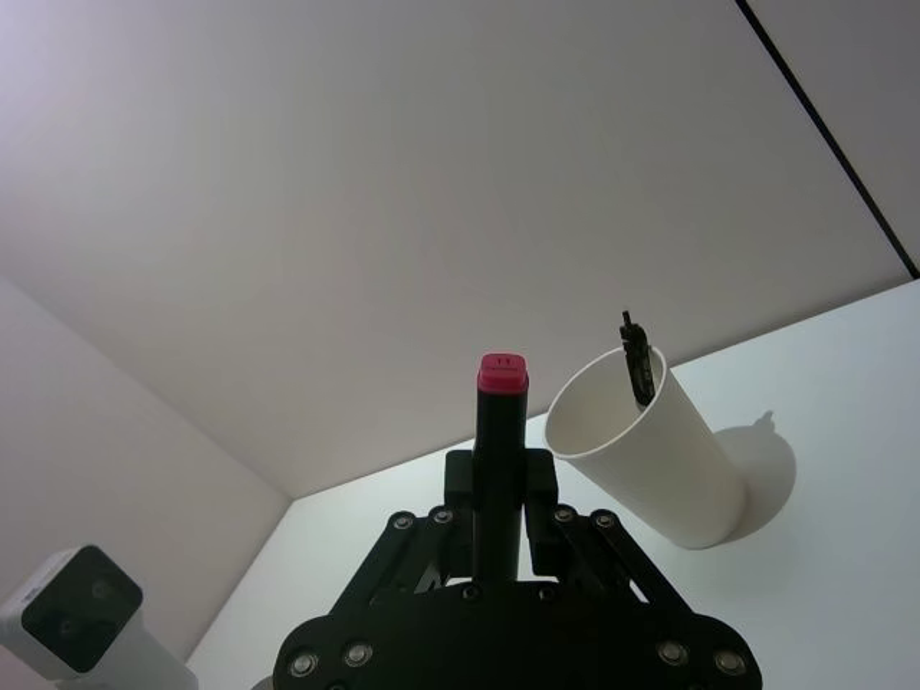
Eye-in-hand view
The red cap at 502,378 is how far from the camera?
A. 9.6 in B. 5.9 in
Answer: B. 5.9 in
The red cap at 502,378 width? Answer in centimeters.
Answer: 1.3 cm
